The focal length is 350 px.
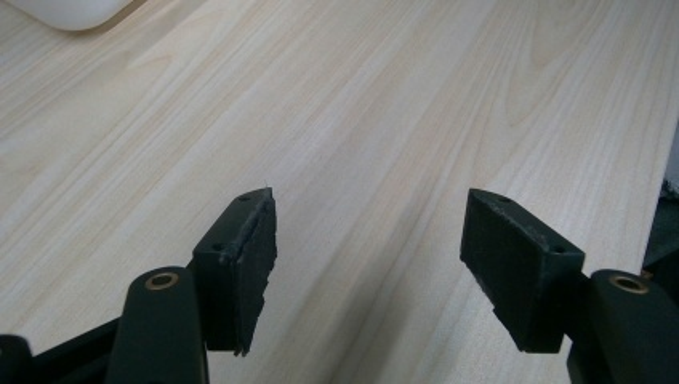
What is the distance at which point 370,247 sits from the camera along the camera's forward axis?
141 millimetres

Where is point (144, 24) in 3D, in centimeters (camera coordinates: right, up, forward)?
(-10.8, 9.3, 19.1)

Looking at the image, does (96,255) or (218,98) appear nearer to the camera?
(96,255)

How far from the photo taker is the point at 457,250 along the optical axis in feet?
0.461

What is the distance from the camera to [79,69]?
0.177m

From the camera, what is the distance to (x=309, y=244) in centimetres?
14.1

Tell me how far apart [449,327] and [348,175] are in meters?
0.073

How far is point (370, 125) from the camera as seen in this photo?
0.539 feet

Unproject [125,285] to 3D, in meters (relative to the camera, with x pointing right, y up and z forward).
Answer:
(-0.082, -0.036, 0.133)

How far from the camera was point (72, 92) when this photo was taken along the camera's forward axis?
172 millimetres

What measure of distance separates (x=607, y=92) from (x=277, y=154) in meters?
0.168

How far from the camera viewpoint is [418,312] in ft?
0.427

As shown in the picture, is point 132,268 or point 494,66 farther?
point 494,66

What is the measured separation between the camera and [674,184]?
233 mm

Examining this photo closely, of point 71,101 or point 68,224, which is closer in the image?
point 68,224

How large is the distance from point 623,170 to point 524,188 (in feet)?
0.159

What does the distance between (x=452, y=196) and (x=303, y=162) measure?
0.067m
